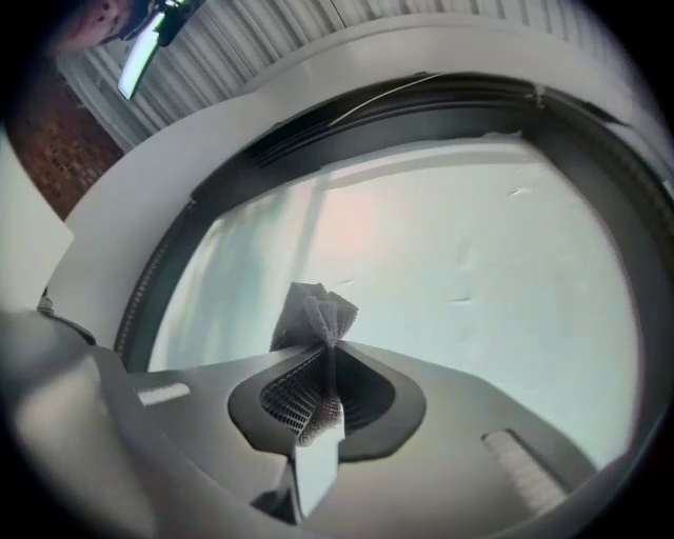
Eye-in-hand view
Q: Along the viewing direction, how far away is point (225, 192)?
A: 0.330 metres
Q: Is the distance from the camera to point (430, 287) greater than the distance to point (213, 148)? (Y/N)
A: N
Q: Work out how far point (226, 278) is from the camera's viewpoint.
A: 0.231 metres
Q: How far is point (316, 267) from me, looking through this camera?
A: 0.174 metres
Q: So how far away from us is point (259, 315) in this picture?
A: 0.169 metres
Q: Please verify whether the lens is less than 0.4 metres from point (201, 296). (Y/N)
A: Y
